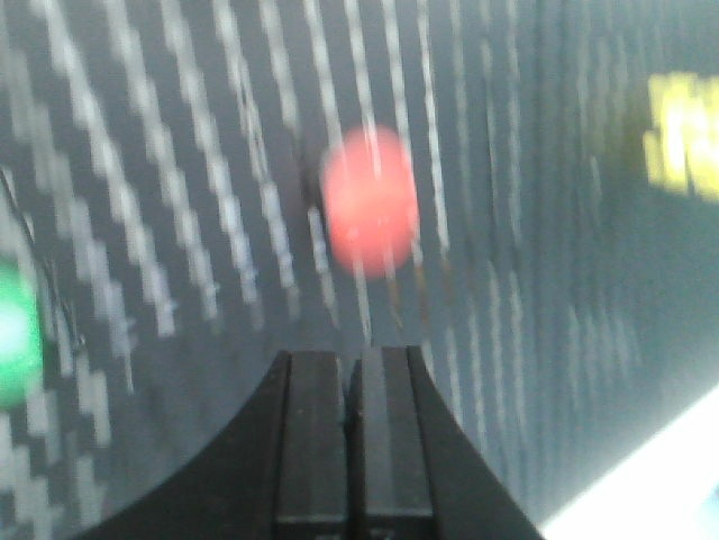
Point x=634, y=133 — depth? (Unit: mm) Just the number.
317
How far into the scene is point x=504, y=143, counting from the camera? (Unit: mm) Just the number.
263
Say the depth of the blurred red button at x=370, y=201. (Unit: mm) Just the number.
203
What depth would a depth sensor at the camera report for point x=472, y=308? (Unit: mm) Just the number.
283
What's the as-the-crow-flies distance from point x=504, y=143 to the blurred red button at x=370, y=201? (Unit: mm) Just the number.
96
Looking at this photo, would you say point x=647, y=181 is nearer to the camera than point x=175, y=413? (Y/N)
N
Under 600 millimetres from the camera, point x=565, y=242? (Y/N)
Y
